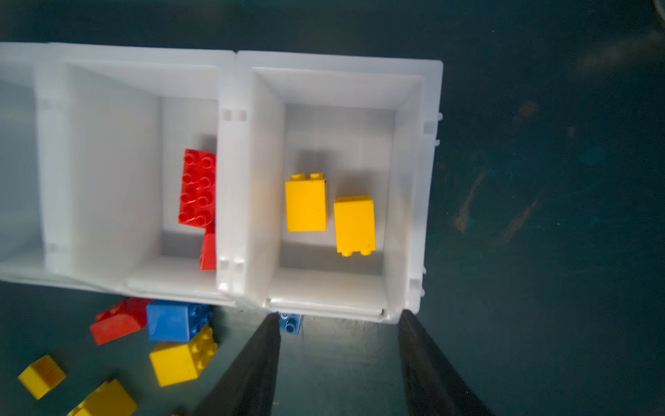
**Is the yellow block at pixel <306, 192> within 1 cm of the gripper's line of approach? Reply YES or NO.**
NO

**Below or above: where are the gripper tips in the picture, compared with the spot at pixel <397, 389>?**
In the picture, the gripper tips are above the spot at pixel <397, 389>.

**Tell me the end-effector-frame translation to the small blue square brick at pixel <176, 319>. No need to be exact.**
Move the gripper 14 cm left, 10 cm down and 8 cm forward.

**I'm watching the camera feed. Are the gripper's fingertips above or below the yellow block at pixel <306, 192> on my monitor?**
The gripper's fingertips appear below the yellow block at pixel <306, 192> in the frame.

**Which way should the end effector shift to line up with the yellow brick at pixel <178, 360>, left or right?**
The yellow brick at pixel <178, 360>? left.

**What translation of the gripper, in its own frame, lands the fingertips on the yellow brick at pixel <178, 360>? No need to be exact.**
Measured from the fingertips in the end effector's frame, the yellow brick at pixel <178, 360> lies 14 cm left, 14 cm down and 7 cm forward.

